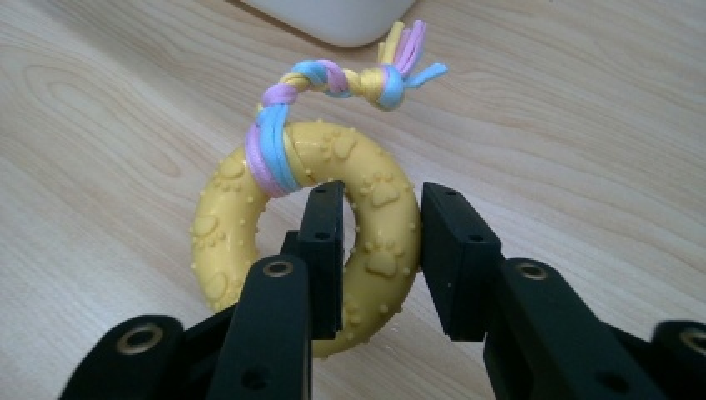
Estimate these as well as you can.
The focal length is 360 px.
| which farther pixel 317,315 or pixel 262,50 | pixel 262,50 |
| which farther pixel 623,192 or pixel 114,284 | pixel 623,192 |
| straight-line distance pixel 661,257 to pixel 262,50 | 250 mm |
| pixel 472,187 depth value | 193 mm |
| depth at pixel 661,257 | 182 mm |
